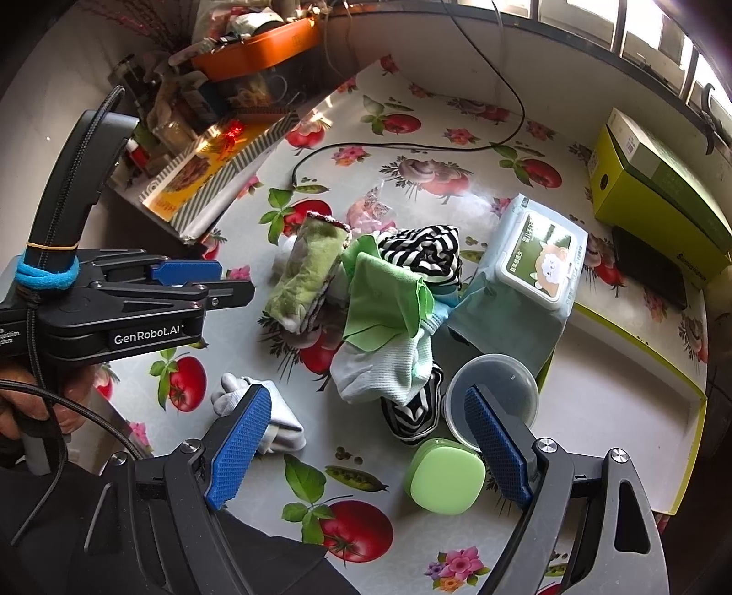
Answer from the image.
Please tell me the depth of the green case @ [446, 481] as seen from the camera. Answer in cm. Number only. 15.6
Of the white sock @ [384, 367] and the green rabbit towel @ [312, 269], which has the smaller depth? white sock
Determine whether the striped sock @ [421, 251] is positioned farther from the camera than point [250, 330]. (Y/N) N.
Compute the depth of the bright green cloth @ [384, 307] in camera coordinates. Answer in cm. Number only. 22.8
Estimate the distance between the camera and point [233, 112]. Answer in cm. Number only. 51.3
From where this photo was taken, how far away is point [370, 458], in cm? Number only. 22.4
Check whether point [365, 441] lies at a greater depth than point [531, 383]. (Y/N) Y.
Which object has the greater depth, point [366, 419] or point [183, 338]? point [366, 419]
